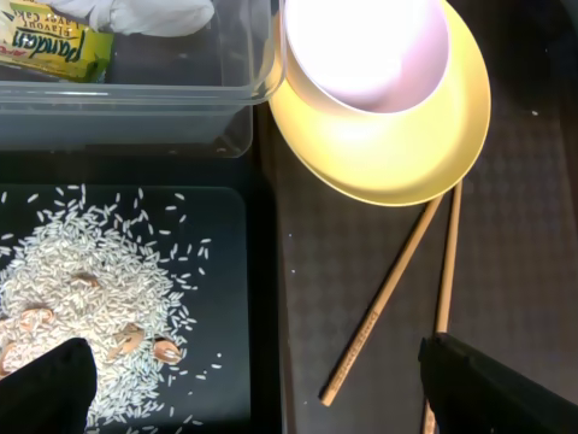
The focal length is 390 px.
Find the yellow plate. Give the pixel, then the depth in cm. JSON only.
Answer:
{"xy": [395, 157], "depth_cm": 30.7}

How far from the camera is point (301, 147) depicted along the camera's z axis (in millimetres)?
278

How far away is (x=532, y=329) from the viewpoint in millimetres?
336

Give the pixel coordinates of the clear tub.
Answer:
(47,115)

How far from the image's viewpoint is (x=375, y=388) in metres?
0.286

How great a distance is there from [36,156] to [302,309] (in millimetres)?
192

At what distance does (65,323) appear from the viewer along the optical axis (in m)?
0.220

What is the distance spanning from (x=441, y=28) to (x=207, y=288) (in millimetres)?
243

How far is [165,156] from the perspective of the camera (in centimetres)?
22.1

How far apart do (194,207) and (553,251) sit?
1.000 feet

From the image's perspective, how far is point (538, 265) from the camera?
0.345 metres

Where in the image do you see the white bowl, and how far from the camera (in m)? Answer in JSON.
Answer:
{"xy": [366, 44], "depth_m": 0.314}

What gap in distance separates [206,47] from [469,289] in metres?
0.271

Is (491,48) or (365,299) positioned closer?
(365,299)

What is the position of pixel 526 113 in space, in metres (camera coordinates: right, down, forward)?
(0.207, -0.090, 0.359)

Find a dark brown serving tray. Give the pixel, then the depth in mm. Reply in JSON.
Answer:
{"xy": [529, 265], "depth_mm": 342}

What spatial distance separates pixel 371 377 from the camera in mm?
286

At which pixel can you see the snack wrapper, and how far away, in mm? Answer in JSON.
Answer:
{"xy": [24, 35], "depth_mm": 222}

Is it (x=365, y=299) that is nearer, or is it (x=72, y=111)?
(x=72, y=111)

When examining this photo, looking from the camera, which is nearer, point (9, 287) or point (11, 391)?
point (11, 391)

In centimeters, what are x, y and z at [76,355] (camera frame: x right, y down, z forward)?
(-4.7, 3.1, 8.3)

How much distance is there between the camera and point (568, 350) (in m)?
0.345

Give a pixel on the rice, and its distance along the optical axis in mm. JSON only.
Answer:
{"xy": [18, 344], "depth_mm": 213}
